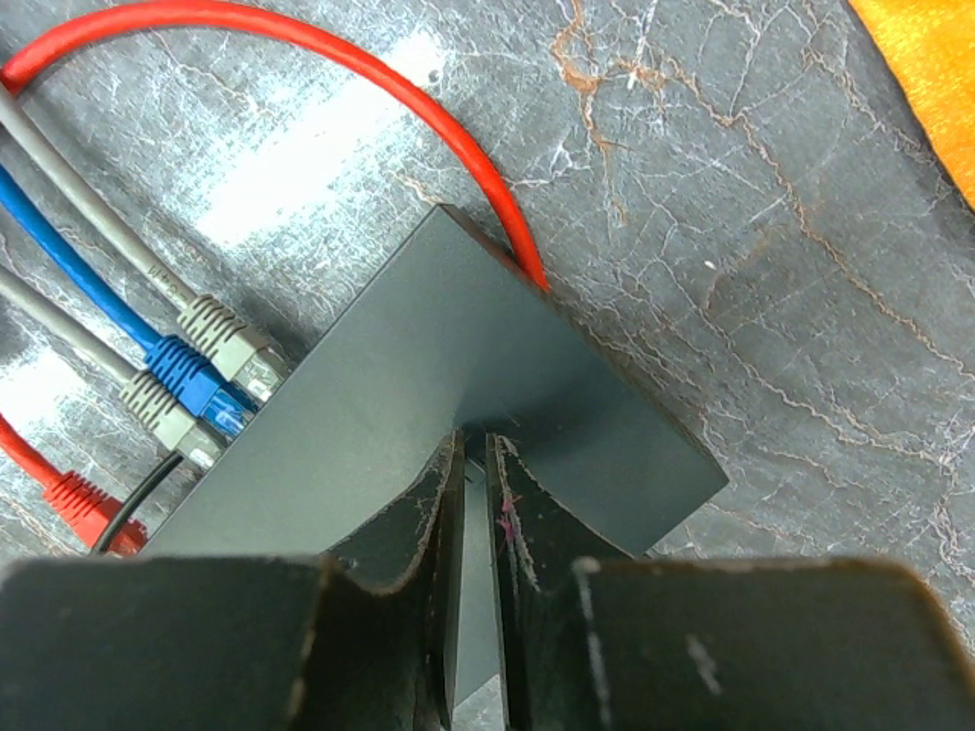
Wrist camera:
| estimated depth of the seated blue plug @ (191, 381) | 16.5 centimetres. |
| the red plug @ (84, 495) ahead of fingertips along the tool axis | 0.7 centimetres. |
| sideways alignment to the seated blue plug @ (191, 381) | Left: 8.0 centimetres. |
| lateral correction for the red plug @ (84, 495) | Left: 12.0 centimetres. |
